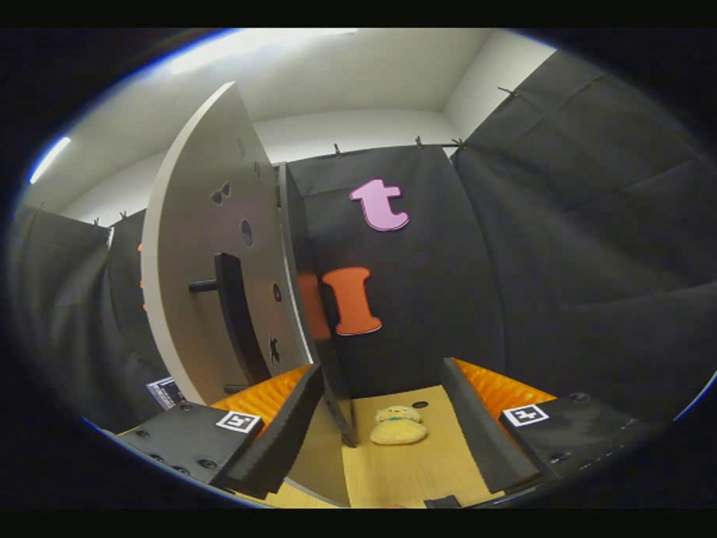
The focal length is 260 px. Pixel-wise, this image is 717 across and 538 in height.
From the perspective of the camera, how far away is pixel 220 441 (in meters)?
0.05

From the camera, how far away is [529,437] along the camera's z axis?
0.160ft

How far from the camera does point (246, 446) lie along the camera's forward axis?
2.20 inches

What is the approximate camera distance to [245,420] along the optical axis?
0.224ft

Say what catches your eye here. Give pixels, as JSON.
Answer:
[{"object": "small yellow plush toy", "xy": [398, 426]}, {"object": "wooden tabletop", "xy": [413, 473]}, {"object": "white cabinet door", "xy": [201, 261]}]

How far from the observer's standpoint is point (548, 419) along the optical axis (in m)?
0.05

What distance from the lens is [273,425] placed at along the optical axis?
0.07 m

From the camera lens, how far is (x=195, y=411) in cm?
6.7
